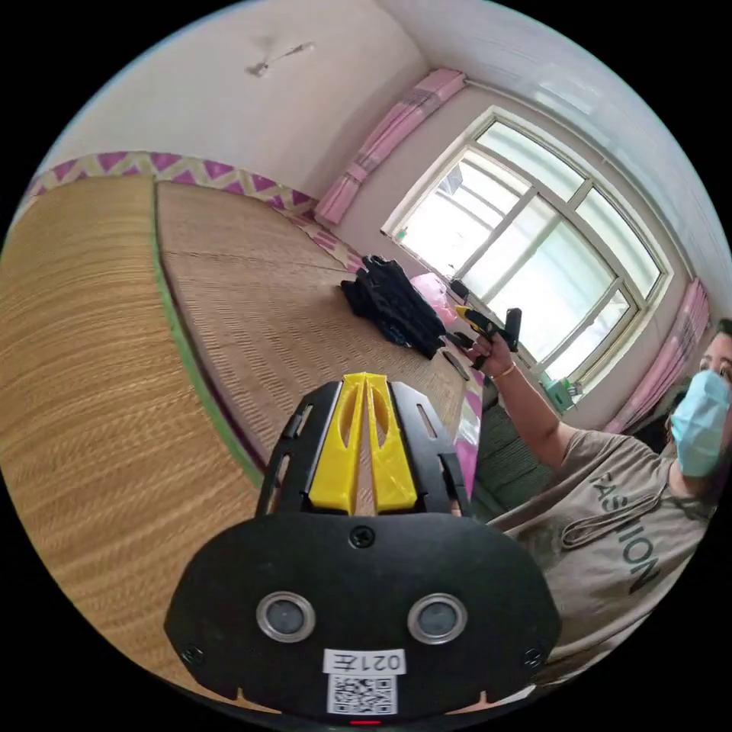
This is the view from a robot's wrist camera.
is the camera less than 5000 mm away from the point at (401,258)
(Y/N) Y
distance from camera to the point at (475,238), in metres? 2.04 m
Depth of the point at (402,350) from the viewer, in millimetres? 1023 mm
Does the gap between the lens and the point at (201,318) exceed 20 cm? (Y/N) Y
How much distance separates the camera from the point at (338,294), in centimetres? 105 cm
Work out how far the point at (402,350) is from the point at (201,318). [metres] 0.83 m
